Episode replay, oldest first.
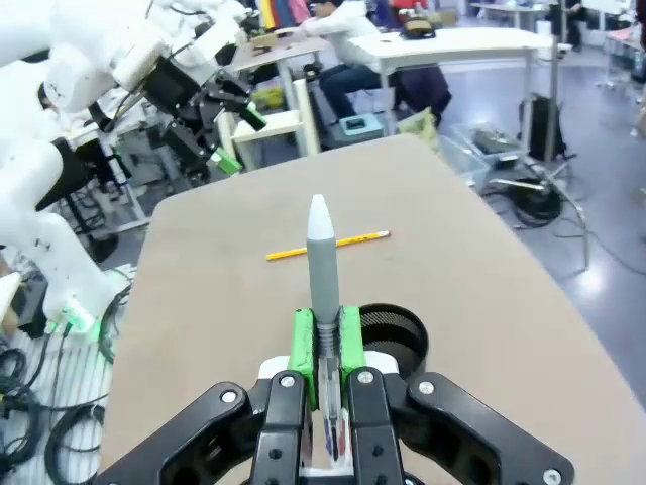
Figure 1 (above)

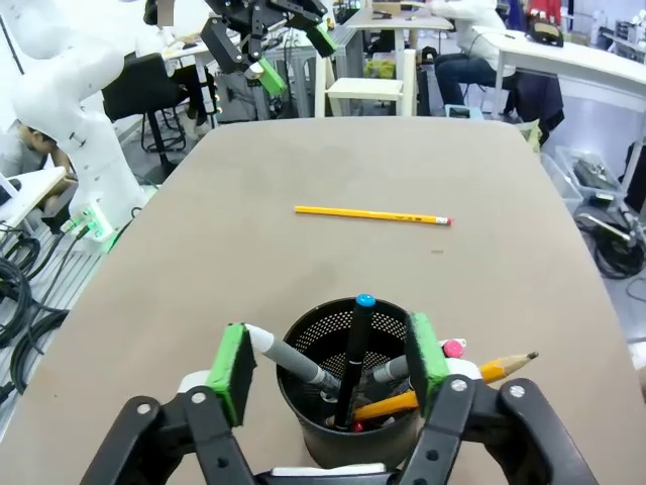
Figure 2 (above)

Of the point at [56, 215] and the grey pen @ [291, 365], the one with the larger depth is the point at [56, 215].
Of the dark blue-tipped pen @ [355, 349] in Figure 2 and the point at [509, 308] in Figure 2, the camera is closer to the dark blue-tipped pen @ [355, 349] in Figure 2.
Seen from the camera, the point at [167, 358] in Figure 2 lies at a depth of 30.1 centimeters.
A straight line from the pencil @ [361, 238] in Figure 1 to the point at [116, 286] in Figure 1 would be 57.5 centimeters long.
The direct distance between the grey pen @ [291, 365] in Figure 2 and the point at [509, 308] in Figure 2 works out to 22.7 centimeters.
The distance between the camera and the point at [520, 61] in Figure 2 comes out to 127.8 centimeters.
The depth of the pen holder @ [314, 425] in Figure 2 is 15.4 centimeters.
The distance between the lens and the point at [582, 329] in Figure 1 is 34.0 centimeters.
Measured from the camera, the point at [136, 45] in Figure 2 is 227.5 centimeters away.
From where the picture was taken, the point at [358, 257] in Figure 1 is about 50.4 centimeters away.
